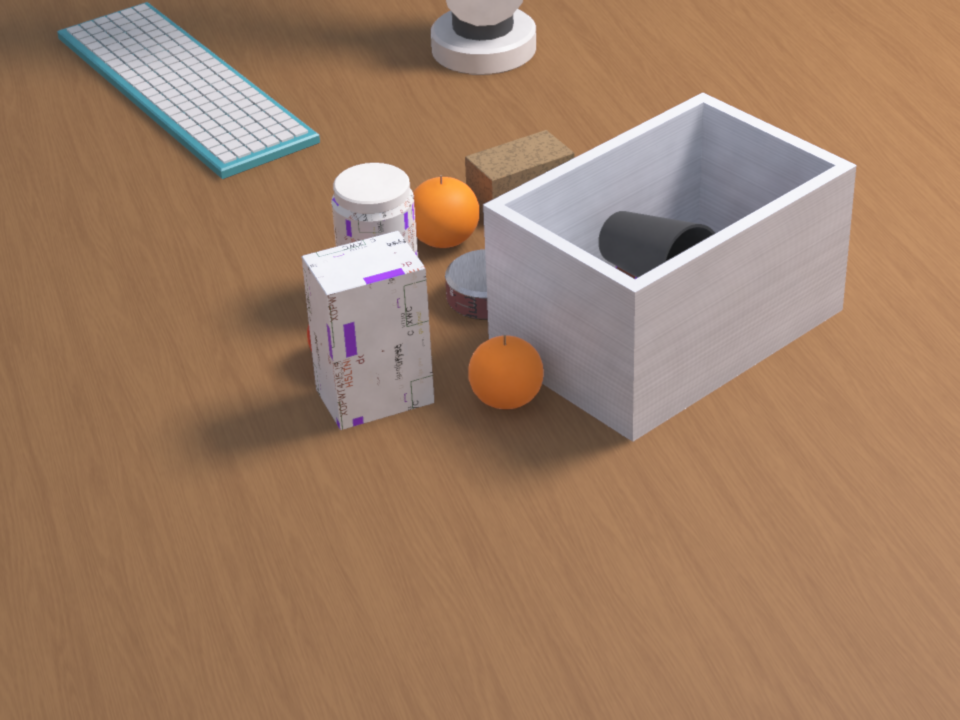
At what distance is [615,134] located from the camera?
2240 mm

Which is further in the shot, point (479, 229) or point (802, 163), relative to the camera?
point (479, 229)

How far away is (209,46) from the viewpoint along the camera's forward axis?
245.0cm

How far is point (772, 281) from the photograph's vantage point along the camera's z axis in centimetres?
183.6

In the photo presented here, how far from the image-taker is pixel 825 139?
2.214 m

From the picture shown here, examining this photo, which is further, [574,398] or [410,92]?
[410,92]

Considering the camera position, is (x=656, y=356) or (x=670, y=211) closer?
(x=656, y=356)

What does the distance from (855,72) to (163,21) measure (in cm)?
87.5

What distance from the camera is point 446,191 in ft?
6.639

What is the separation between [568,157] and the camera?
82.42 inches

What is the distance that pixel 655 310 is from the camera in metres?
1.725

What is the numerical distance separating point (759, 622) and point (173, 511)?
0.533 metres

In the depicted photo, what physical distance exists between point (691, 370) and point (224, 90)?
794mm

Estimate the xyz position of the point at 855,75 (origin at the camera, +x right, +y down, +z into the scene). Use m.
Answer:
(0.454, -0.344, 2.330)

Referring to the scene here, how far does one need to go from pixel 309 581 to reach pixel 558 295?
1.165 ft

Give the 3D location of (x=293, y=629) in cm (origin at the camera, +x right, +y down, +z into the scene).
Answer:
(-15.6, 22.5, 161.4)

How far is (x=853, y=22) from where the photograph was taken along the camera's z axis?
2439mm

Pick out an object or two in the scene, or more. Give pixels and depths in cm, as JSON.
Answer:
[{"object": "keyboard", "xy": [188, 90], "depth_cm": 232.5}]
